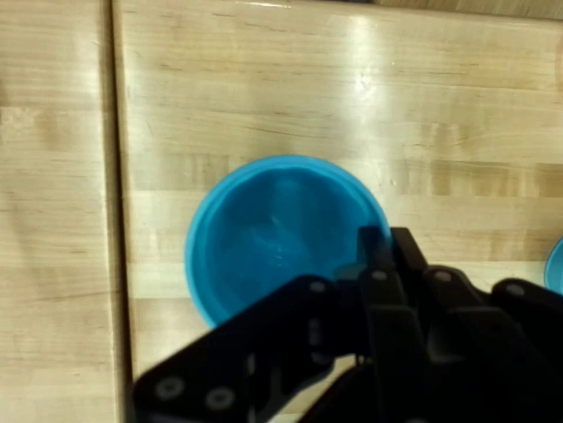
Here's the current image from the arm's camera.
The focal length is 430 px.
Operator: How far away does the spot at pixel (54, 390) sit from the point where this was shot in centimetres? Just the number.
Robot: 32.8
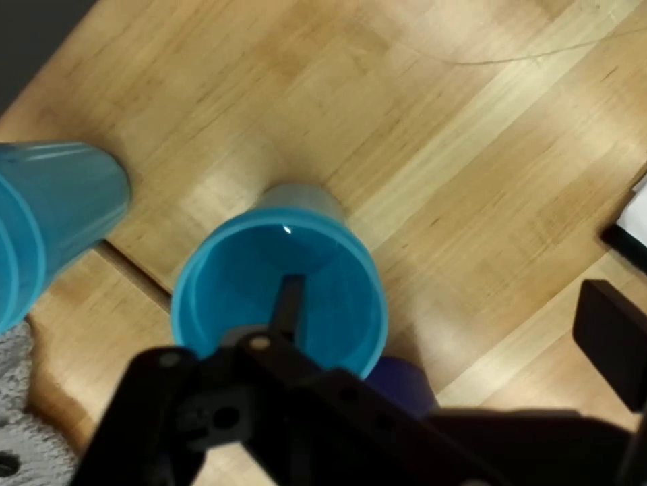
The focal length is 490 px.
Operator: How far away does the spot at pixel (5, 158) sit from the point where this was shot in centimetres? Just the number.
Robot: 19.3
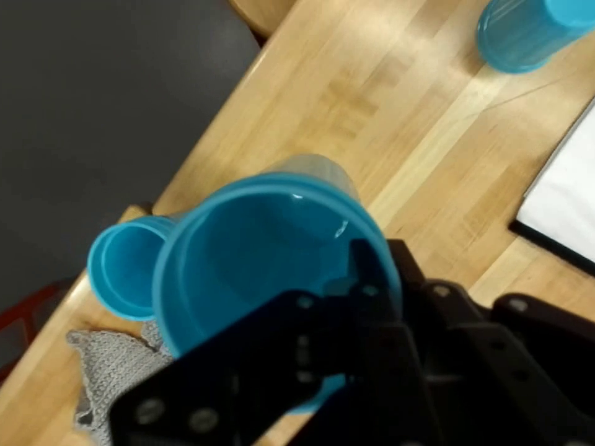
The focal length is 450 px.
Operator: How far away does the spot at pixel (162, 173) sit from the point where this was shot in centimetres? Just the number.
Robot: 153.1
